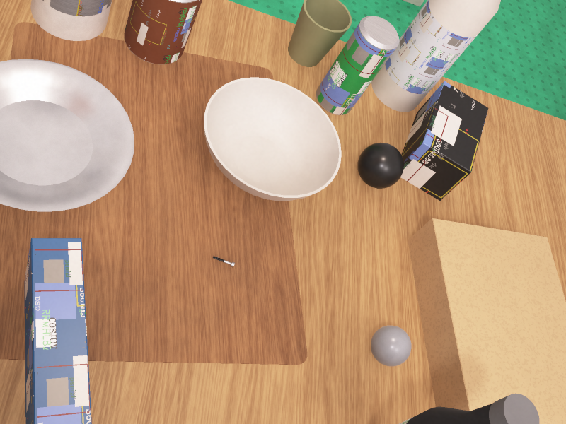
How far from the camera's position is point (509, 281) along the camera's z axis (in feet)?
2.545

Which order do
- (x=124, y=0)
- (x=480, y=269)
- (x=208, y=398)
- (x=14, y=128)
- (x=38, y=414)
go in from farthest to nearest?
(x=124, y=0)
(x=480, y=269)
(x=14, y=128)
(x=208, y=398)
(x=38, y=414)

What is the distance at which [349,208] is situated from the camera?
817mm

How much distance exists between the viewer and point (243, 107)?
2.640 feet

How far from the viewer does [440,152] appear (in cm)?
82.2

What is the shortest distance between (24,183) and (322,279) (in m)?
0.329

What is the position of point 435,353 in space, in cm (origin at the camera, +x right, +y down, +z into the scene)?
(16.6, 15.5, 73.6)

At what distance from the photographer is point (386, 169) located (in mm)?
805

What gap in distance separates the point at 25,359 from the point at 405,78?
57.8 centimetres

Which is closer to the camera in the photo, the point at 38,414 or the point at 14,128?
the point at 38,414

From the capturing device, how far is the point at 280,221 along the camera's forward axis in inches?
30.24

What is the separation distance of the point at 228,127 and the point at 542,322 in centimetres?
42.3

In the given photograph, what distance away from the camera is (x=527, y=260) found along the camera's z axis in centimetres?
80.4

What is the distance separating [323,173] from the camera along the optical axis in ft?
2.571

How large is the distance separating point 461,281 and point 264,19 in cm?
44.9

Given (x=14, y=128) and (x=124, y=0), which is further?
(x=124, y=0)

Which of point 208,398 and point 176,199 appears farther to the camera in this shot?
point 176,199

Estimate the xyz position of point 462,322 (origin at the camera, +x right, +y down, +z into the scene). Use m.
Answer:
(0.191, 0.118, 0.720)

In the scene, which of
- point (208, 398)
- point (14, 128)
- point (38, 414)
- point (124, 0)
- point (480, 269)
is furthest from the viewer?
point (124, 0)

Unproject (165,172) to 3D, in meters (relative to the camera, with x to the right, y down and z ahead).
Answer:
(-0.130, -0.044, 0.743)

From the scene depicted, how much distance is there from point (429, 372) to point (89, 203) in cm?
40.5

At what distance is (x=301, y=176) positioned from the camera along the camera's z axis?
2.620 ft

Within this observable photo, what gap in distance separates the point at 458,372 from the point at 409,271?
148 mm
